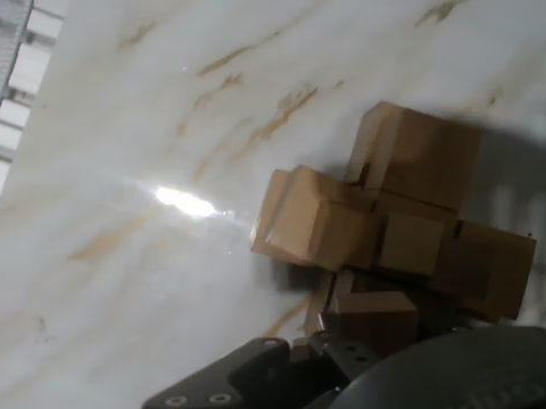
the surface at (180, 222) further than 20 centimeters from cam yes
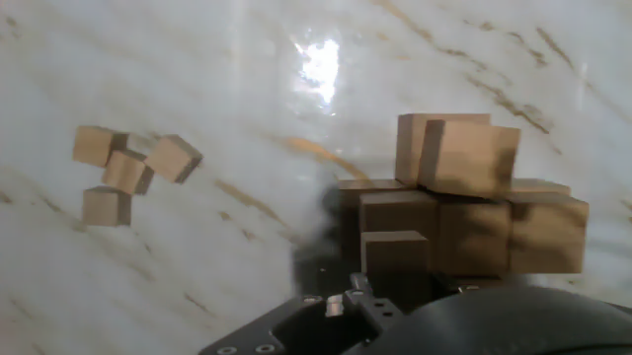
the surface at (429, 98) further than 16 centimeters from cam yes
